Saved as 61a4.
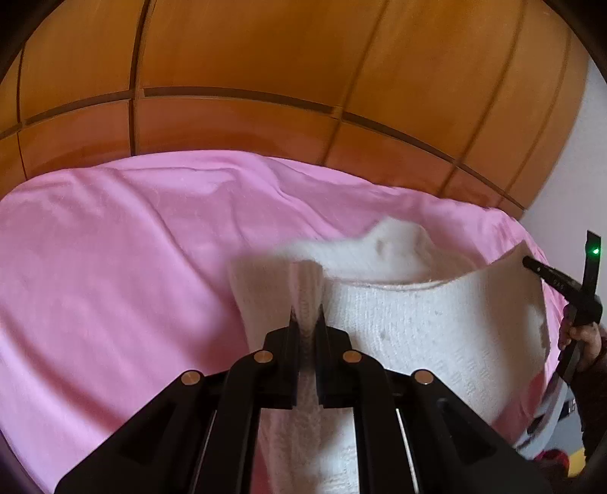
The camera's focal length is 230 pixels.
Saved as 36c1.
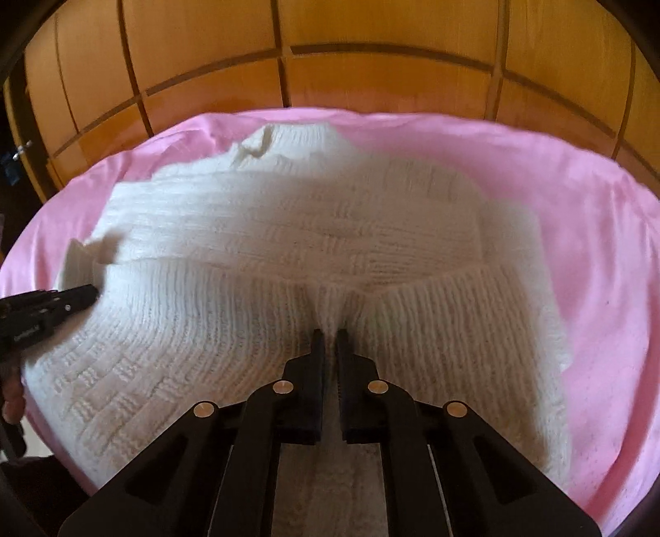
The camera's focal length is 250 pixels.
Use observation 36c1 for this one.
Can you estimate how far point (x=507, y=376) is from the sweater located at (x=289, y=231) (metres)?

around 0.160 meters

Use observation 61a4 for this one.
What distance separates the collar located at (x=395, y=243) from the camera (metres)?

around 0.308 meters

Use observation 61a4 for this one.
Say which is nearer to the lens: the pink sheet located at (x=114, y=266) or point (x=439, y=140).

the pink sheet located at (x=114, y=266)

